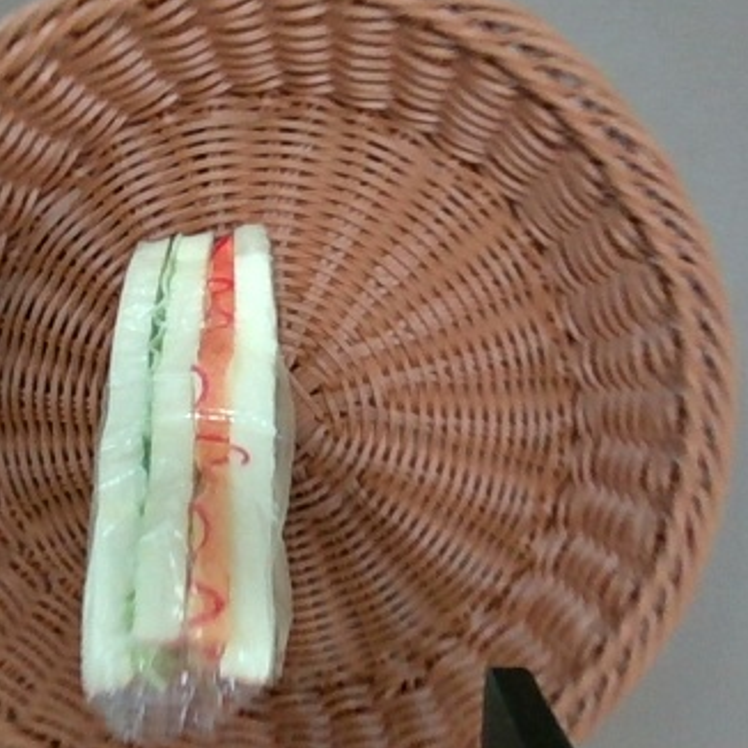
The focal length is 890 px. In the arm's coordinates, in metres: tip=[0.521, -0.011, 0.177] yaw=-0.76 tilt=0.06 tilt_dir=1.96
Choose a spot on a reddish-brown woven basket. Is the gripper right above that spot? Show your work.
Reddish-brown woven basket: at (519, 244)
Going straight down, the gripper lands at: (262, 559)
Error right in the image ≈ 0.083 m
Error up in the image ≈ 0.082 m
Image right, in the arm's axes = (cos(yaw), sin(yaw)) = (cos(-0.76), sin(-0.76)) = (0.725, -0.689)
Image up, in the arm's axes = (-sin(yaw), cos(yaw)) = (0.689, 0.725)
Move = error right · image right + error up · image up = 0.083 · (0.725, -0.689) + 0.082 · (0.689, 0.725) = (0.117, 0.002) m
Goal = tip + move = (0.521, -0.011) + (0.117, 0.002) = (0.638, -0.009) m
Distance to move = √(0.117² + 0.002²) = 0.117 m
Lined up (within 0.02 m)? 0.117 ≥ 0.02, so no
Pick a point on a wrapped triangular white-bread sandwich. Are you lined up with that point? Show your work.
Wrapped triangular white-bread sandwich: at (191, 480)
Going straight down, the gripper lands at: (262, 559)
Error right in the image ≈ -0.019 m
Error up in the image ≈ 0.019 m
Image right, in the arm's axes = (cos(yaw), sin(yaw)) = (cos(-0.76), sin(-0.76)) = (0.725, -0.689)
Image up, in the arm's axes = (-sin(yaw), cos(yaw)) = (0.689, 0.725)
Move = error right · image right + error up · image up = -0.019 · (0.725, -0.689) + 0.019 · (0.689, 0.725) = (-0.001, 0.027) m
Goal = tip + move = (0.521, -0.011) + (-0.001, 0.027) = (0.520, 0.016) m
Distance to move = √((-0.001)² + 0.027²) = 0.027 m
Lined up (within 0.02 m)? 0.027 ≥ 0.02, so no
